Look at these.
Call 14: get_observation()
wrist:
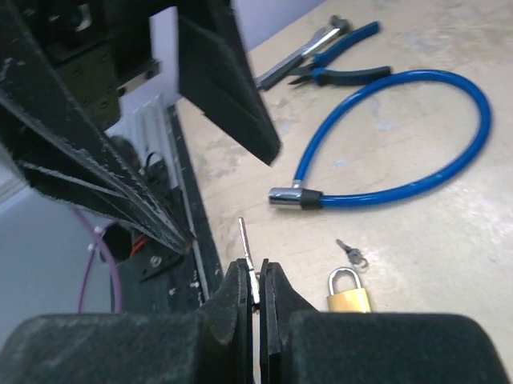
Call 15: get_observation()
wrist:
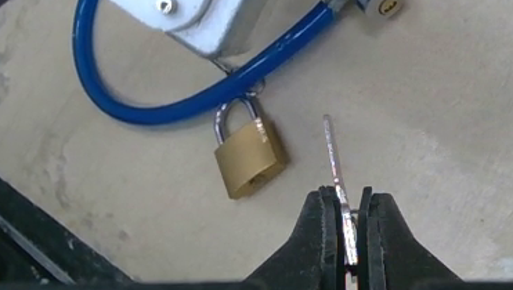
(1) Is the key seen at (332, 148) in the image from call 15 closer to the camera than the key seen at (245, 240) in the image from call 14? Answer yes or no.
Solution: Yes.
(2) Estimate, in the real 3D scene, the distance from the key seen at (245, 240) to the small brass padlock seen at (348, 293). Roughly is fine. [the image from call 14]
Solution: 0.14 m.
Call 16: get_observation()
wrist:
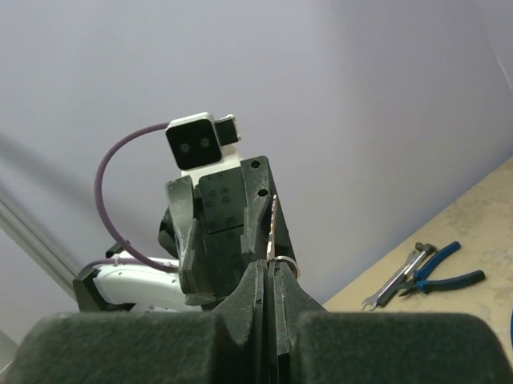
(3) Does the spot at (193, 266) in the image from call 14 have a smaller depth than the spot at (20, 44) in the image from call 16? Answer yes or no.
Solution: Yes.
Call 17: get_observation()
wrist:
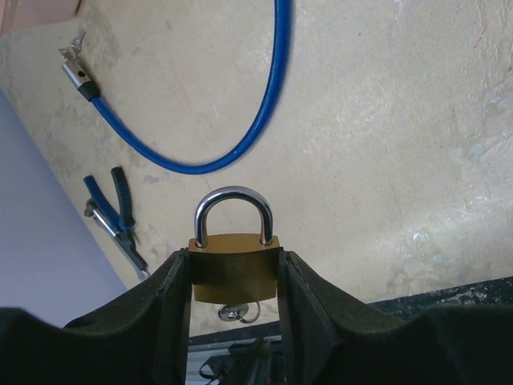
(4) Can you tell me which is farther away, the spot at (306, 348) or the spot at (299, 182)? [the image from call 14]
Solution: The spot at (299, 182).
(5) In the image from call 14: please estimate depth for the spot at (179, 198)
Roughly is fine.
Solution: 0.51 m.
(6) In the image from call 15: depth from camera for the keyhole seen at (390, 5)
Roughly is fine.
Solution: 0.30 m.
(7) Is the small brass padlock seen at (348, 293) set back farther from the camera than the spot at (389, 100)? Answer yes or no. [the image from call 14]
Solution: No.
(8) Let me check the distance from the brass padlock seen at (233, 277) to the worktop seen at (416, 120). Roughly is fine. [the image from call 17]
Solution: 0.21 m.
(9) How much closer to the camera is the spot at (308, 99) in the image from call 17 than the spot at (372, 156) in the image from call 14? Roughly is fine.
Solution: 0.08 m.
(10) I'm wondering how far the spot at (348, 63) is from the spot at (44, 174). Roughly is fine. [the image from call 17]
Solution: 0.67 m.
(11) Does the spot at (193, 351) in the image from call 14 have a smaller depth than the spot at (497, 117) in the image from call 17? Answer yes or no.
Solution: Yes.
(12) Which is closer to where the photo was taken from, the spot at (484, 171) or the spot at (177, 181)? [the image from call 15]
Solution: The spot at (484, 171).
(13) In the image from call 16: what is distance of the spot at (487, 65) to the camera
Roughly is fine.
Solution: 0.76 m.
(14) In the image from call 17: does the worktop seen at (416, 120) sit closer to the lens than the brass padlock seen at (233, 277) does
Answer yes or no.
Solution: No.
